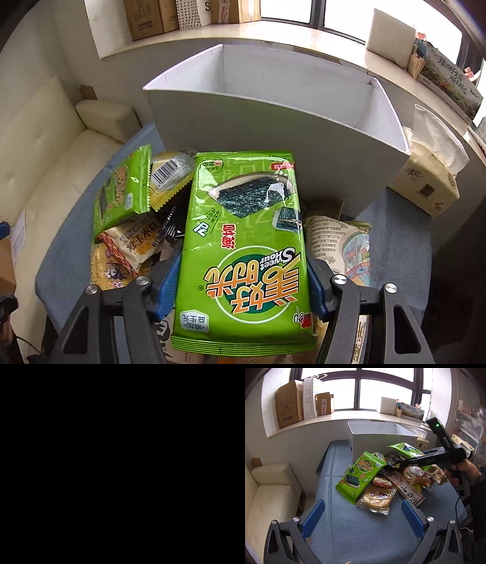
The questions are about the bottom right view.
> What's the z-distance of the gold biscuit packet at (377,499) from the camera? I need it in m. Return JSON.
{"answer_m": 0.228}
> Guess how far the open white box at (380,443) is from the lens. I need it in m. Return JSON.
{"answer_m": 0.330}
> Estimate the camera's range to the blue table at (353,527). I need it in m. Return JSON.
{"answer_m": 0.190}
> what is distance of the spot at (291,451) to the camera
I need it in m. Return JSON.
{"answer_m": 0.499}
